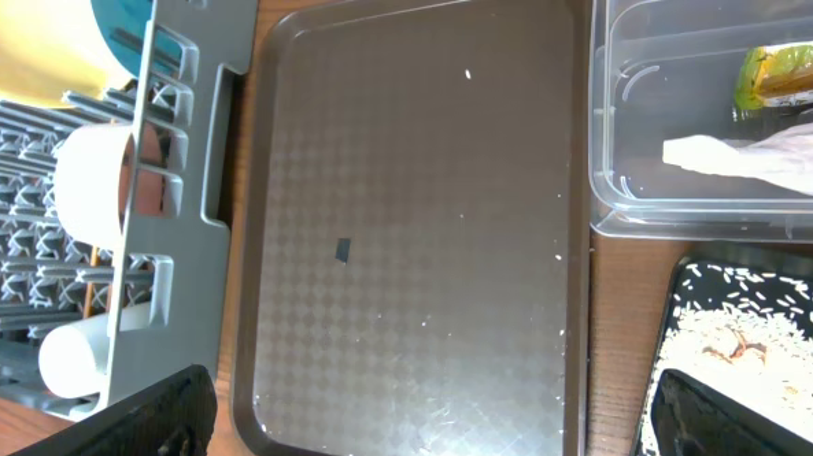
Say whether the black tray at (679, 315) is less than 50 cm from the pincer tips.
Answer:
Yes.
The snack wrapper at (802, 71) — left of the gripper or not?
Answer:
No.
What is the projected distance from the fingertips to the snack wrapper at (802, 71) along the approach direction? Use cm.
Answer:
20.2 cm.
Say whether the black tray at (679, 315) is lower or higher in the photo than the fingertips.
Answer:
Higher.
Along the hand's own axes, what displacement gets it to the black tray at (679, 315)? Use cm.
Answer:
Right 16.2 cm, then down 9.0 cm, then forward 17.2 cm.
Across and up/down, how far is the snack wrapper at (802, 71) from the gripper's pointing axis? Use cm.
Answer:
Right 21.4 cm, then up 5.6 cm.
